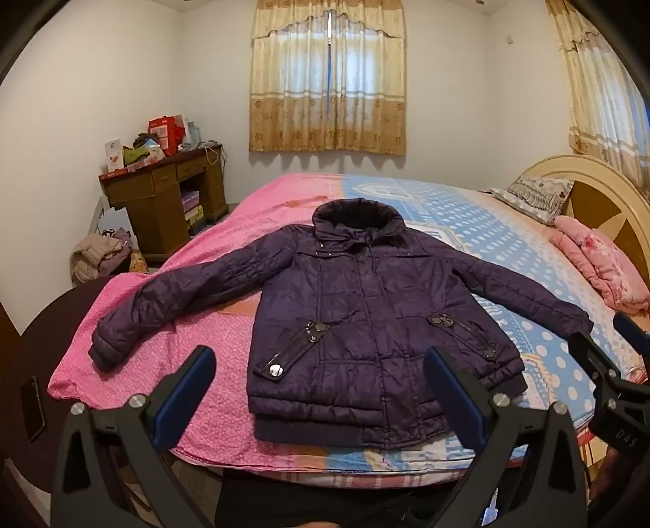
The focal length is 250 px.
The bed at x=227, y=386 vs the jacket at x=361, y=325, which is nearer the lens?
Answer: The bed
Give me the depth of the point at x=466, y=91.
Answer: 161.2 cm
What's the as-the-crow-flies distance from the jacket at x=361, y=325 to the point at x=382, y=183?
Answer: 115.5 cm
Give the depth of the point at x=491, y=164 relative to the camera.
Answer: 190.4 cm
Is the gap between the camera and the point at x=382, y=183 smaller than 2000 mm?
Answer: Yep
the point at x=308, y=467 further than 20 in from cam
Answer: Nope
